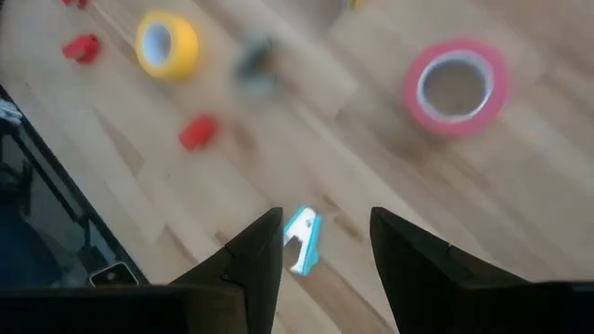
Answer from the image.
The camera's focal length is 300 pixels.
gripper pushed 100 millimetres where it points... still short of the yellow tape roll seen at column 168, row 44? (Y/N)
Y.
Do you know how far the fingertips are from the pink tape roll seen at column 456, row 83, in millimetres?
Approx. 162 millimetres.
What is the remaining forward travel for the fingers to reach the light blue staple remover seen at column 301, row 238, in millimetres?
Approx. 144 millimetres.
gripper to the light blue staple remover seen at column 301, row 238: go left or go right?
Left.
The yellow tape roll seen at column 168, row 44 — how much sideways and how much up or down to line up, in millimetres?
151 millimetres to the left / 66 millimetres up.
